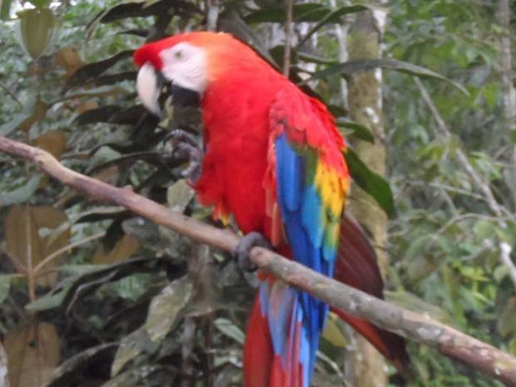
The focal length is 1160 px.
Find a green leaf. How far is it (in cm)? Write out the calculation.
Pixel: (382, 64)
Edge pixels: (312, 74), (467, 91)
Span in the image = sqrt((467 - 312)^2 + (91 - 74)^2) = 156 px
True span: about 23.0 cm
Distance from the camera = focal length * true span / span in the image = 1160 * 23.0 / 156 = 171.0 cm
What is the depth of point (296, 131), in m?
1.58
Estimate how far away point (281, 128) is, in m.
1.58
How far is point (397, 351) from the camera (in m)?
1.53
